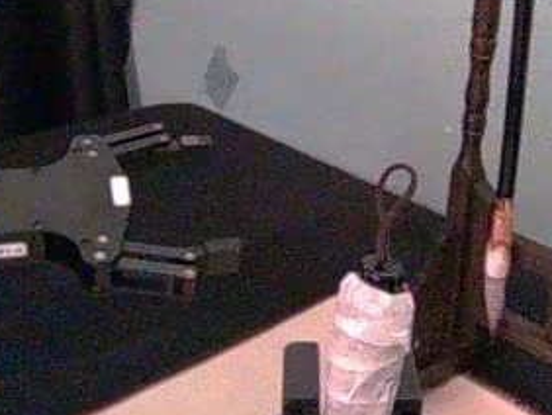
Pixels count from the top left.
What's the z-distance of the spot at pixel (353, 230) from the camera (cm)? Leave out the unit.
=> 63.4
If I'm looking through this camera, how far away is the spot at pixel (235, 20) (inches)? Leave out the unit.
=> 32.2
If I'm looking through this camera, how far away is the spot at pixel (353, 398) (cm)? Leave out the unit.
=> 13.8
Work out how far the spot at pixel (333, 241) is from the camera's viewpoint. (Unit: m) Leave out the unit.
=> 0.619
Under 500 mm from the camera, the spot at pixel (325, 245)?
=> No
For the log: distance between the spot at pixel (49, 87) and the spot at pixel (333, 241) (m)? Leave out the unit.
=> 0.549
